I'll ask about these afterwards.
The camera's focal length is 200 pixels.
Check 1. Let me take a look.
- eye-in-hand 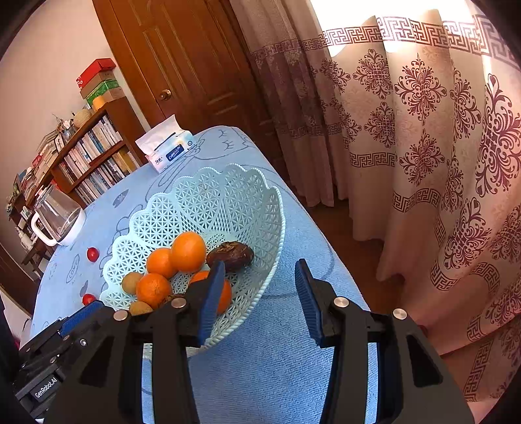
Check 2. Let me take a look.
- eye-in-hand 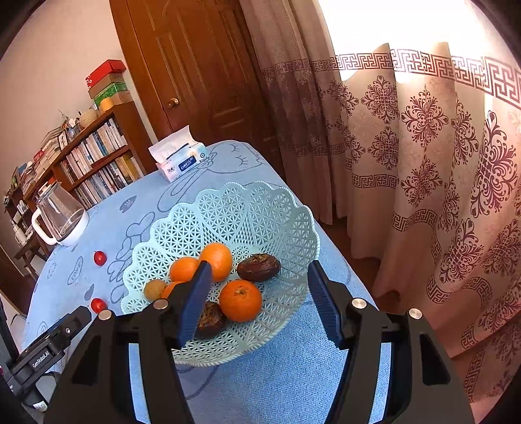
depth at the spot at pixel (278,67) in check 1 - 67.5 centimetres
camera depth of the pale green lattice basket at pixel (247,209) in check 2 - 25.7 centimetres
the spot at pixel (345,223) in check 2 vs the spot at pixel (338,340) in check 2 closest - the spot at pixel (338,340) in check 2
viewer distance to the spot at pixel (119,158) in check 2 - 101.5 centimetres
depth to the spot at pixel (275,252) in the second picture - 21.9 centimetres
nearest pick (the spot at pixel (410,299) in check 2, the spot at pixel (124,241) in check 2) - the spot at pixel (124,241) in check 2
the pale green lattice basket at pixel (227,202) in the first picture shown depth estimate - 23.6 centimetres
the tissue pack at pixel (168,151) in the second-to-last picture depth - 44.3 centimetres
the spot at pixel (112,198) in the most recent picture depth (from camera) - 53.6 centimetres
